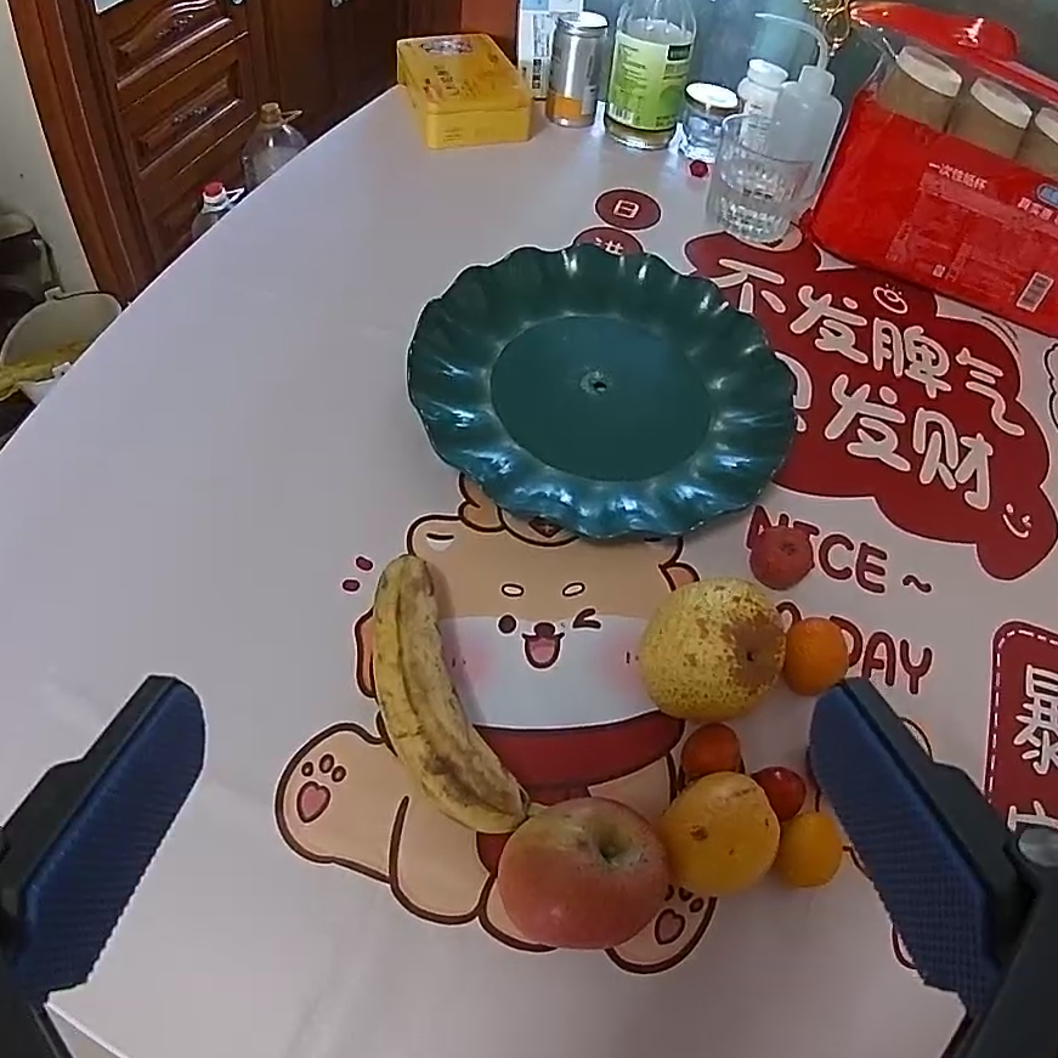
<question>Which side of the small orange located at column 818, row 652 is the banana not on, left or right?</question>
<answer>right</answer>
<question>If a person looks straight into the lens, is the small orange located at column 818, row 652 on their left side relative to the banana?</question>
<answer>yes</answer>
<question>If you need the longer item, which of the red apple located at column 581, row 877 or the green plate located at column 588, row 384 should you not choose?</question>
<answer>the red apple</answer>
